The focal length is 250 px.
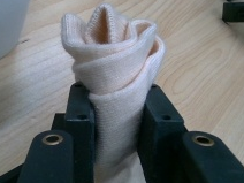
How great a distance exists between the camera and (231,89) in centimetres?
27.4

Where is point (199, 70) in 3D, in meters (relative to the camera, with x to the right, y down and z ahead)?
(0.077, -0.021, 0.264)

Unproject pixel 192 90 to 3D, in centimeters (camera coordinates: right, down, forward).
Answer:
(6.5, -0.1, 24.5)

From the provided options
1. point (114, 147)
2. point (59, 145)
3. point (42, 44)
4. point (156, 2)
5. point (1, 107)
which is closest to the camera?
point (59, 145)

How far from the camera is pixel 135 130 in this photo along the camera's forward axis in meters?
0.09

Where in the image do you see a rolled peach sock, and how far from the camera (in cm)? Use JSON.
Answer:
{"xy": [115, 58], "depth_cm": 7.7}

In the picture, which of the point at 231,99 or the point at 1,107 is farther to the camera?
the point at 231,99

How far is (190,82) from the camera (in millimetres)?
250

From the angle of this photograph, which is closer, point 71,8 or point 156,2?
point 71,8

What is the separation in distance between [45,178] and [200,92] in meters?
0.22

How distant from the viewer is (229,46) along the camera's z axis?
31.1cm

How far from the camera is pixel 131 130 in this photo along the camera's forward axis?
9.0cm

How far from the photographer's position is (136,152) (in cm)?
9.7

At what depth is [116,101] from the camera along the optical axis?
83 millimetres

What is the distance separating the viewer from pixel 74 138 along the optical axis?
2.93 inches

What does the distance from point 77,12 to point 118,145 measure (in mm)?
170

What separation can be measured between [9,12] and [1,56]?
0.162ft

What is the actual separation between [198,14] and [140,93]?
26.1 cm
